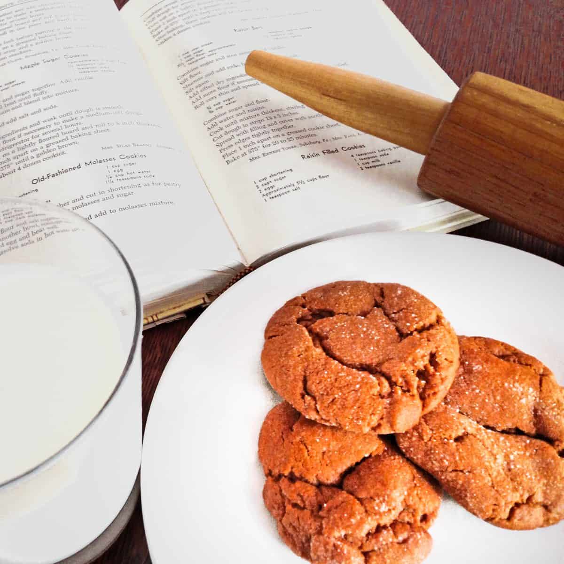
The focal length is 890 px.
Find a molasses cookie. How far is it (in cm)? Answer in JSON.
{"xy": [361, 356], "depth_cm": 34.0}
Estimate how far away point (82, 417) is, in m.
0.286
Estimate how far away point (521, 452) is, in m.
0.320
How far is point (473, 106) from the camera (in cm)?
37.7
